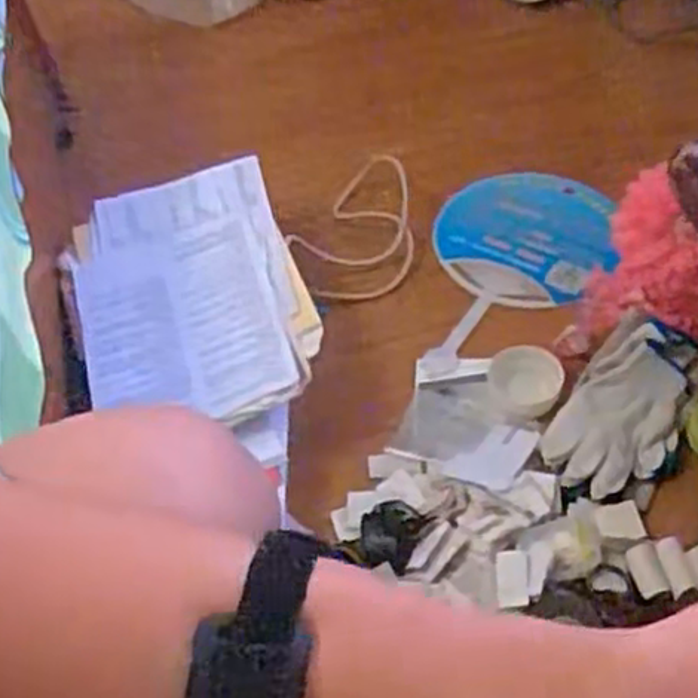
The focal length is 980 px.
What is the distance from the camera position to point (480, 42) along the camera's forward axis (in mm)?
1649

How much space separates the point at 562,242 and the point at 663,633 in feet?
3.512

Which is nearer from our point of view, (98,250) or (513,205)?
(98,250)

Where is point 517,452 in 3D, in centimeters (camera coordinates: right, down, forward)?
(19.1, 11.6, 108.2)

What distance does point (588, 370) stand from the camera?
1.112m

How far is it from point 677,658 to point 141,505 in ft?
0.637

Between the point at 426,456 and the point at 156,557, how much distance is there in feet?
2.511

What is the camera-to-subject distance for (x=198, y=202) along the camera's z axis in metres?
1.248

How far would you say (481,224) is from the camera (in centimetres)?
136.8

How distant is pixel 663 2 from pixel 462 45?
35.6 cm

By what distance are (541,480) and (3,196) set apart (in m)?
0.591

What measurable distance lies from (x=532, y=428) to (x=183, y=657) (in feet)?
2.678

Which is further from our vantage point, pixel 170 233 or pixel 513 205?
pixel 513 205

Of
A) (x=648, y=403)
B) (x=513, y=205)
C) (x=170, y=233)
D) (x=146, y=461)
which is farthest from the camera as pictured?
(x=513, y=205)

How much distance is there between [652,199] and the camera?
1034mm

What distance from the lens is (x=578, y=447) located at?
105.7 centimetres

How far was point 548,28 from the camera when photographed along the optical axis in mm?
1634

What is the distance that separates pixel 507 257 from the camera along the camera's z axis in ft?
4.410

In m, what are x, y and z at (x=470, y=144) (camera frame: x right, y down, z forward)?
(0.215, -0.357, 1.688)

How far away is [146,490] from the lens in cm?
37.9

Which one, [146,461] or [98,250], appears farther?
[98,250]

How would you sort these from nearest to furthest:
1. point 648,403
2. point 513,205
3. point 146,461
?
point 146,461
point 648,403
point 513,205

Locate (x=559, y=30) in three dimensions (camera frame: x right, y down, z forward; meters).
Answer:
(0.361, -0.545, 1.624)
